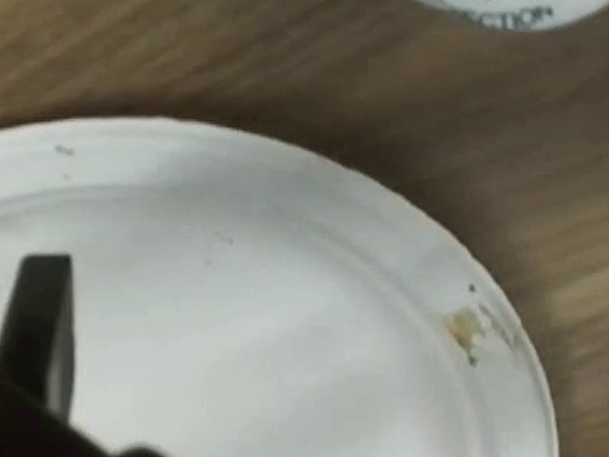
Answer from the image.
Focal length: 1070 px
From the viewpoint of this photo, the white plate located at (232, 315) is 27.0 centimetres away.
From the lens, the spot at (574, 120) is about 26.0 centimetres away.
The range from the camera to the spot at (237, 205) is 24.1 centimetres.
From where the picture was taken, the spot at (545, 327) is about 28.4 centimetres away.
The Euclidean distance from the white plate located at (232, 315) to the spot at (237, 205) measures 4.0 centimetres.
